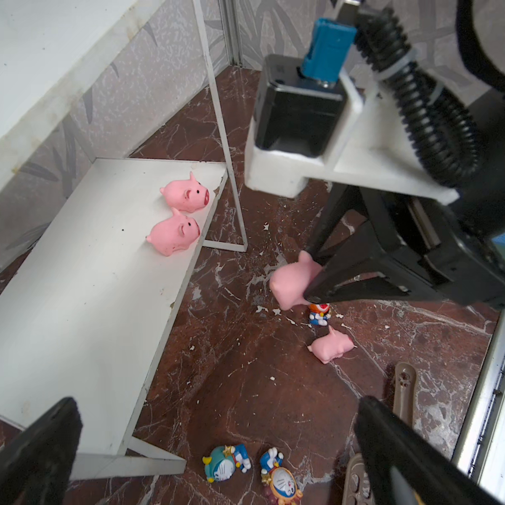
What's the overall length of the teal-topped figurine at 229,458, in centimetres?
Around 4.8 cm.
